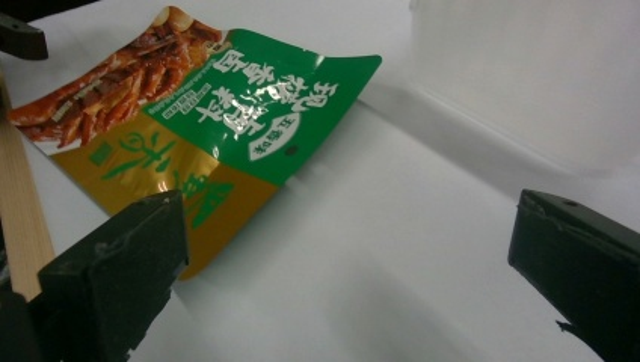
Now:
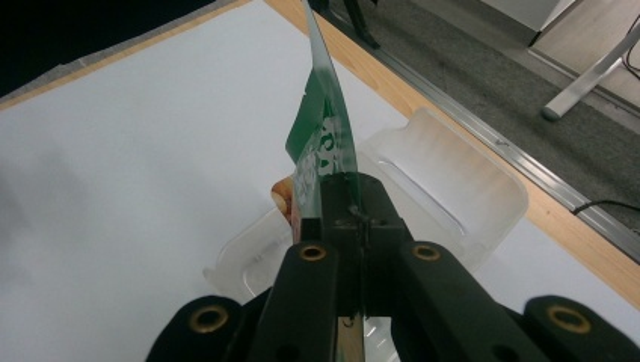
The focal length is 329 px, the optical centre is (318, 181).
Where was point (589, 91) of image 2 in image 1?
out of view
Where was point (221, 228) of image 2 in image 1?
[372, 49]
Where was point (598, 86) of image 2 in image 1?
out of view
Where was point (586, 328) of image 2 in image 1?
on the gripper
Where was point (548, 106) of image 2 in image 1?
out of view
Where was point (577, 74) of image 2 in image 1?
out of view
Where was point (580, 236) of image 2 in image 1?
out of view
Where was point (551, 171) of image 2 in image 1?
out of view
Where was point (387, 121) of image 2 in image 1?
out of view
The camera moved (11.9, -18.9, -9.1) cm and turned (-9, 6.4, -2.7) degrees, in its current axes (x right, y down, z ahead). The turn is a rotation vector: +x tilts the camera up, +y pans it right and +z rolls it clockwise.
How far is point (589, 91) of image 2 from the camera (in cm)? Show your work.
Match in image 1: out of view, so can't triangulate
Depth by eye ≈ 126.8 cm
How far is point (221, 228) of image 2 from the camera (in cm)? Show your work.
Match in image 1: (372, 49)
Lens distortion: small
With the camera's turn undone = (372, 49) rotated by (9, -6.4, 2.7) degrees = (345, -11)
Disparity in y = -11 − 228 = -239 px
Pixels from centre = -11 − 181 = -192 px
Depth = (focal length × move down − pixels from centre × move ahead) / disparity = (329 × (-18.9) − (-192) × (-9.1)) / (-239) = (-6218.1 − 1747.2) / (-239) = -7965.3 / (-239) = 33.3 cm
